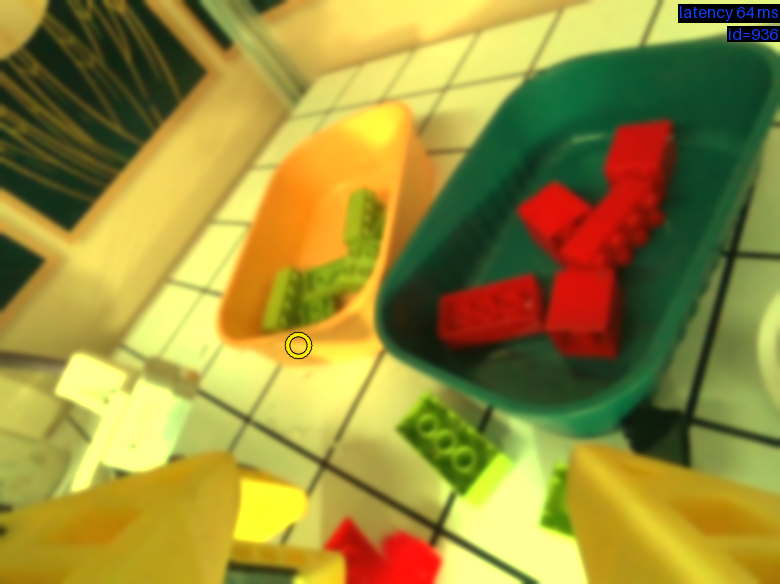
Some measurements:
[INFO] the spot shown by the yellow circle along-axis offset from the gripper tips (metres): 0.219
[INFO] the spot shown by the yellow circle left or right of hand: left
